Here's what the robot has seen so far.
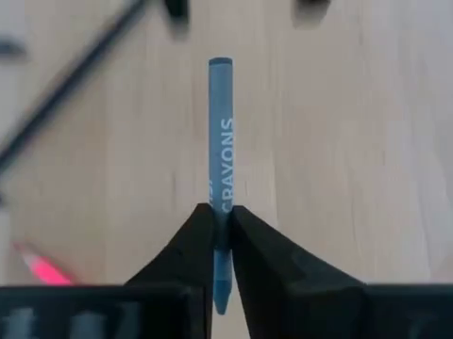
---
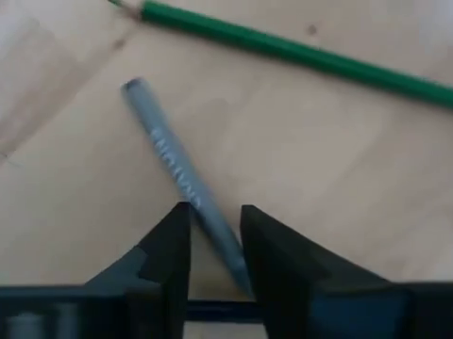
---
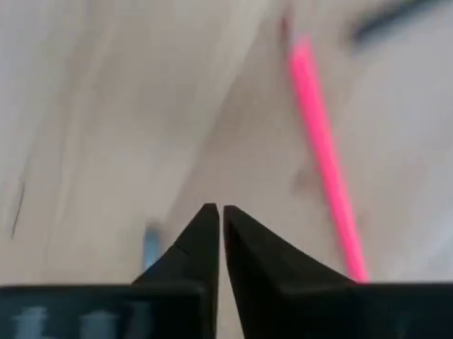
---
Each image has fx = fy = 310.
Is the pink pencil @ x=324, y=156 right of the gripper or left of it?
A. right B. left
A
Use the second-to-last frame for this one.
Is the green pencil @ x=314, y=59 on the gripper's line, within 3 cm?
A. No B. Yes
A
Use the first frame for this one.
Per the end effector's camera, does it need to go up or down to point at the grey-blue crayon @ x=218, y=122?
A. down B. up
B
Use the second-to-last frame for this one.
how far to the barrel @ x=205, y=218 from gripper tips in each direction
0.6 cm left, 0.7 cm up, 1.1 cm back
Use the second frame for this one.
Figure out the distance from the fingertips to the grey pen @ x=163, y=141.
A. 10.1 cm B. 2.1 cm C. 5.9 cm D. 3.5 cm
D
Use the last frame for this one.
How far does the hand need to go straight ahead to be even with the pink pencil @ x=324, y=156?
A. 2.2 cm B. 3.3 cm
B
